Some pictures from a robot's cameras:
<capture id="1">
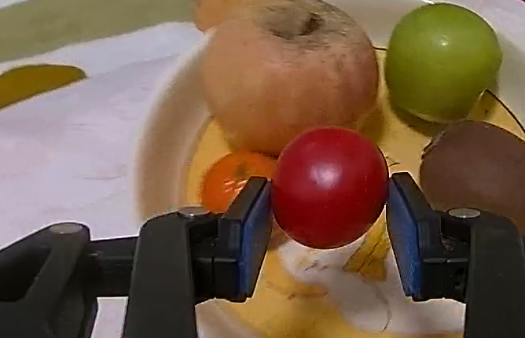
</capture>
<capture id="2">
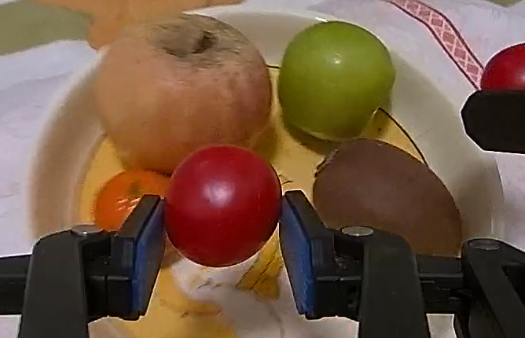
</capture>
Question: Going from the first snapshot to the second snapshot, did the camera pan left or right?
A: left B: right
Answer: B

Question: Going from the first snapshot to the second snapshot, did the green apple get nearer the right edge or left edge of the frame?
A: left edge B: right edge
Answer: A

